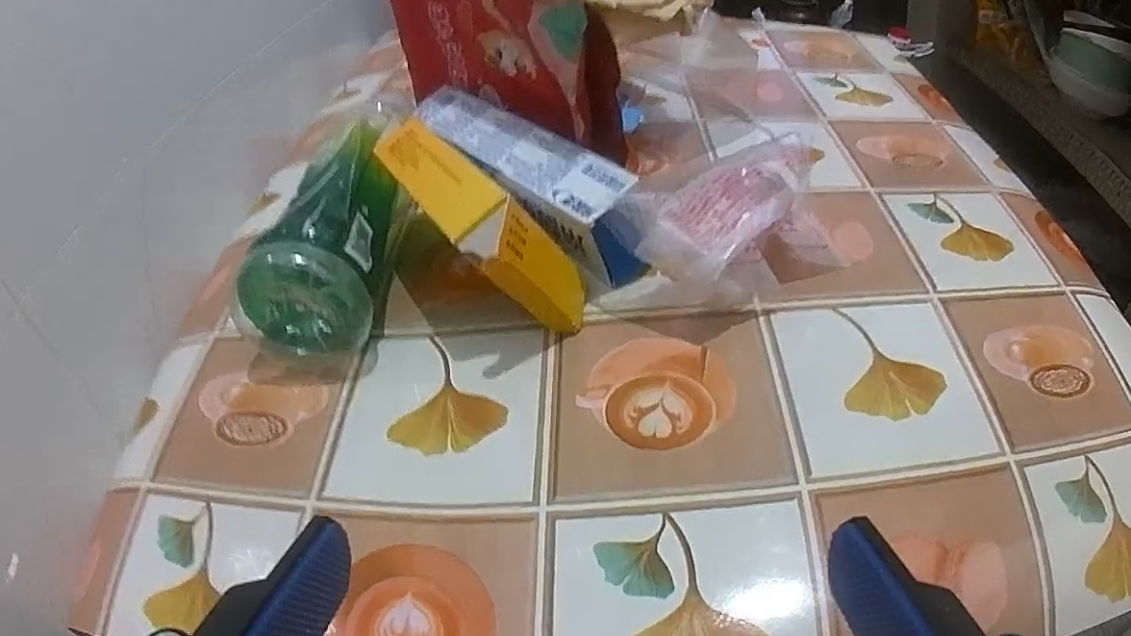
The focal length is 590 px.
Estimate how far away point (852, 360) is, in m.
0.241
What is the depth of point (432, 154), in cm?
26.2
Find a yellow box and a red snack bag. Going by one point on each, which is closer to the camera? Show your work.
Yellow box: at (462, 200), depth ~ 23.5 cm
Red snack bag: at (536, 57), depth ~ 28.6 cm
Depths: 23.5 < 28.6
Answer: yellow box
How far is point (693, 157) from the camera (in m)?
0.366
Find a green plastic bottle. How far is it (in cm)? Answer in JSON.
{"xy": [312, 283], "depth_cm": 23.5}
